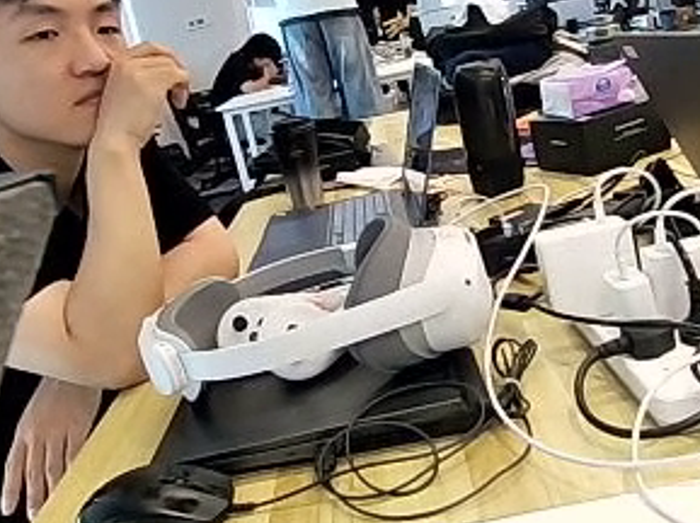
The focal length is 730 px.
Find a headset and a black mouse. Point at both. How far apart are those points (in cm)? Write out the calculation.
Headset: at (417, 301), depth ≈ 55.1 cm
Black mouse: at (153, 507), depth ≈ 48.1 cm
Difference across the image ≈ 21.5 cm
Depth difference = 55.1 - 48.1 = 7.0 cm
Distance = √(difference across the image² + depth difference²) = √(21.5² + 7.0²) = 22.6 cm
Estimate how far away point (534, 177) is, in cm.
124.0
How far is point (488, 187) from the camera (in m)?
1.154
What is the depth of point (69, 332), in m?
0.704
